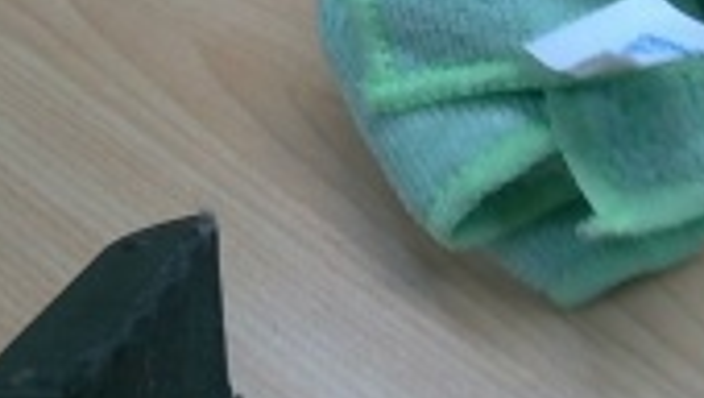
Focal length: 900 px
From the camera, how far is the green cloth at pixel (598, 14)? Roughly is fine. Roughly 14 cm
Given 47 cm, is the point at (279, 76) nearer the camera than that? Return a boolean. True
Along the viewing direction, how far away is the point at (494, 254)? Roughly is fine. Roughly 17 cm
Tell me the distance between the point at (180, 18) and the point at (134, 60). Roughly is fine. Roughly 2 cm
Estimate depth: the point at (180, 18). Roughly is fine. Roughly 25 cm
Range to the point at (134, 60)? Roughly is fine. Roughly 24 cm
